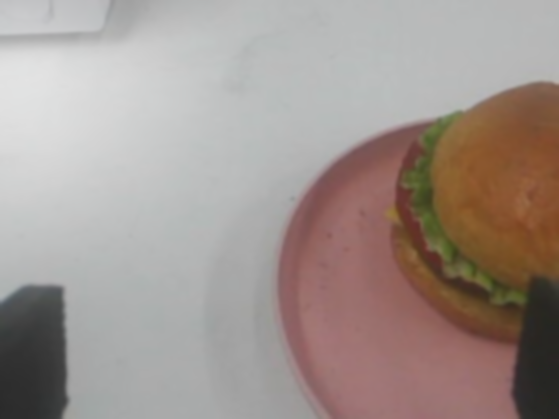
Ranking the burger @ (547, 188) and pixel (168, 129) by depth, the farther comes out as pixel (168, 129).
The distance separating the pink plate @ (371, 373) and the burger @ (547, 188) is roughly 12.1 cm.
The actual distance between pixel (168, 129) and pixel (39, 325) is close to 38.4 cm.
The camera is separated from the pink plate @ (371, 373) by 38.0 cm.
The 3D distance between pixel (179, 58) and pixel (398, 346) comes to 24.6 cm.
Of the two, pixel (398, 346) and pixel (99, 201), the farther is pixel (99, 201).
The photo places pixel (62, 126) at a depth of 49.1 cm.
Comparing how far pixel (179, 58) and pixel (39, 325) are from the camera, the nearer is pixel (39, 325).
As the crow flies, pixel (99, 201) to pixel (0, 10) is 15.1 cm.
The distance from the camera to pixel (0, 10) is 50.3 cm.
